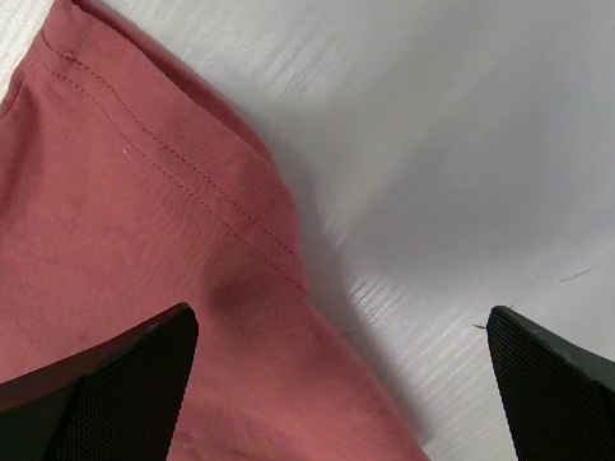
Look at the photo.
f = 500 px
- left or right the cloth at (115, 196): left
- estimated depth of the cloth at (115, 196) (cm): 15
